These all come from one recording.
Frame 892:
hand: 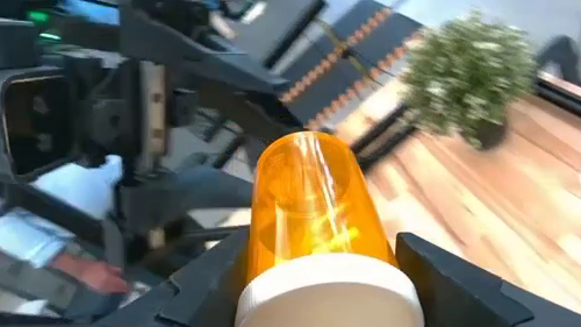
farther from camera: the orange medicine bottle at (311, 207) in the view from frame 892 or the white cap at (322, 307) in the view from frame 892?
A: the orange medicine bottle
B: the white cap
A
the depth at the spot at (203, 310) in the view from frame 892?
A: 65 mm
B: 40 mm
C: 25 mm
A
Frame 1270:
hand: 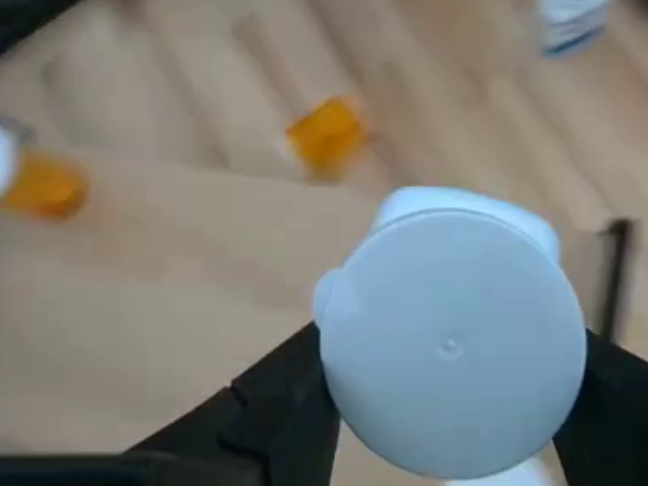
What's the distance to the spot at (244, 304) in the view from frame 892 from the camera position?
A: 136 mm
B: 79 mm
B
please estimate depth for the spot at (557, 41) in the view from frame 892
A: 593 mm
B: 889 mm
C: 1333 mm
A
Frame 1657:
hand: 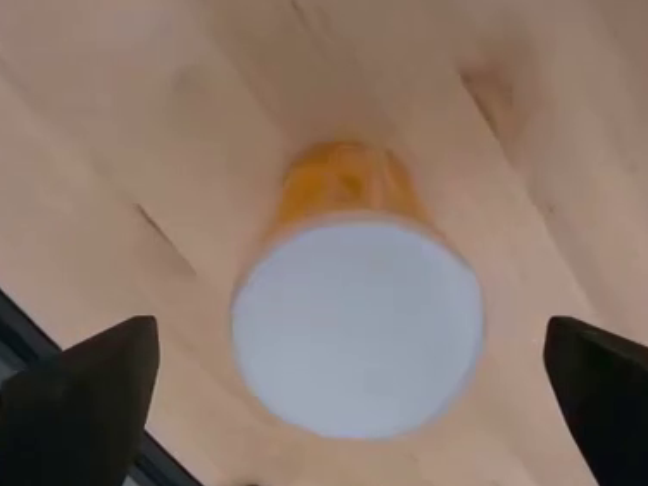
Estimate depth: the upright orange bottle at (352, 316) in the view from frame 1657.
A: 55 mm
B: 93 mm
B
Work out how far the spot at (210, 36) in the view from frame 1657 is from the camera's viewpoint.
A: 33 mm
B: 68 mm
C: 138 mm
C
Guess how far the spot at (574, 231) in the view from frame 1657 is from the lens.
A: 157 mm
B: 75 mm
A
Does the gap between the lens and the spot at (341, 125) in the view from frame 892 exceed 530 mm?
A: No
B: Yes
B
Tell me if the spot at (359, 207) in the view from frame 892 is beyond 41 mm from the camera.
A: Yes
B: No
A
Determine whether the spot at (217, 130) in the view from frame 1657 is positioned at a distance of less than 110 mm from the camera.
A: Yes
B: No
B
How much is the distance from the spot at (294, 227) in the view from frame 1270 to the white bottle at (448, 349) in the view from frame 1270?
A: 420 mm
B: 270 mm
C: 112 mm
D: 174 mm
B
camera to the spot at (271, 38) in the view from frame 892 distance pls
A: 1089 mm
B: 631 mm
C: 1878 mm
A
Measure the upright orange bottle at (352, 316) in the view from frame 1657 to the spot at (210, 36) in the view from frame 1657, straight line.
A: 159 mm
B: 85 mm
B
